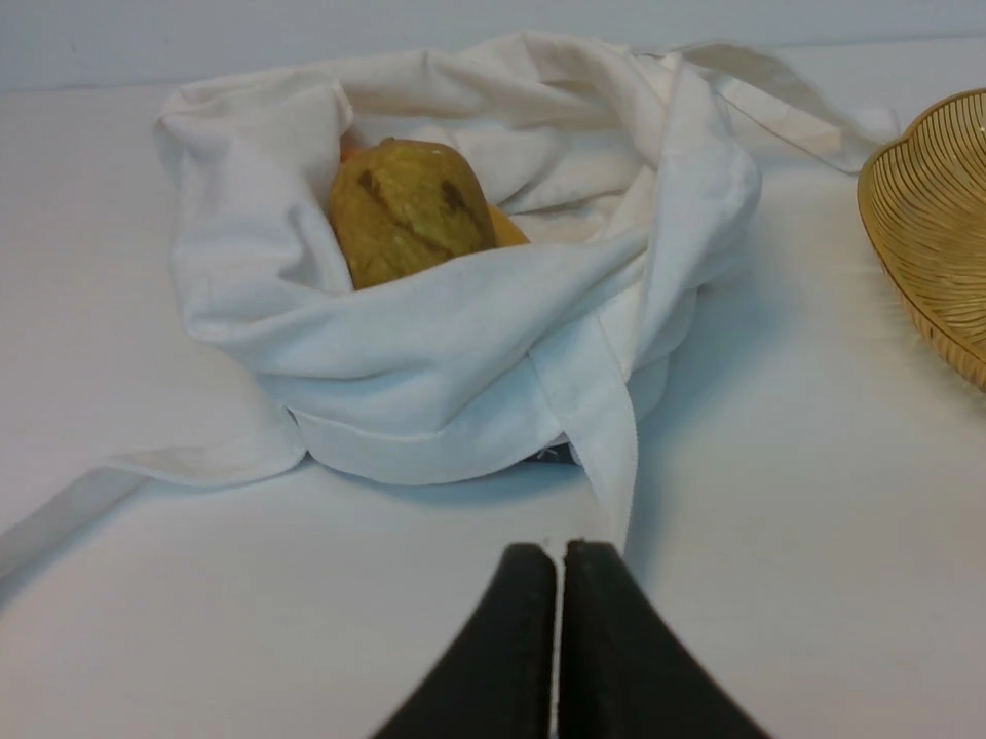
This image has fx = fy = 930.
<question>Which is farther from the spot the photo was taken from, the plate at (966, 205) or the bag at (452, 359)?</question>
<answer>The plate</answer>
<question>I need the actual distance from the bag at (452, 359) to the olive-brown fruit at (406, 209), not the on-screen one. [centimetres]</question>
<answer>About 4 centimetres</answer>
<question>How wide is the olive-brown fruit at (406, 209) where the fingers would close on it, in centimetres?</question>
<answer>About 4 centimetres</answer>
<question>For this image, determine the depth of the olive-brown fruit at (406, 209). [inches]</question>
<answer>About 10 inches</answer>
